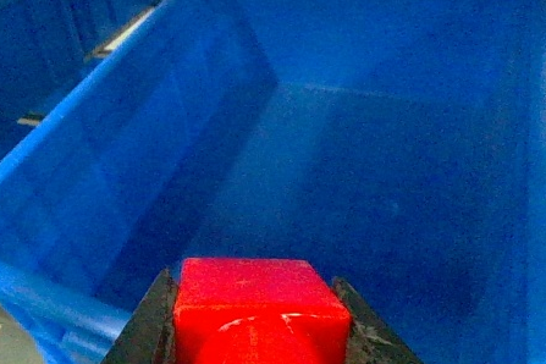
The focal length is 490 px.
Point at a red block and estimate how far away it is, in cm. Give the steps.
Pixel: (263, 319)
Endpoints: (176, 358), (345, 358)
Apparent size = 345 − 176 = 169 px
Real size ≈ 2.8 cm
Depth = focal length × real size ÷ apparent size = 490 × 2.8 ÷ 169 = 8.1 cm
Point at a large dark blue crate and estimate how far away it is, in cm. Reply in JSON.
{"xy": [382, 154], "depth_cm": 51.7}
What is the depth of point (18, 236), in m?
0.342
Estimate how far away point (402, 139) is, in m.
0.525
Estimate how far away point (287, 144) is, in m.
0.551
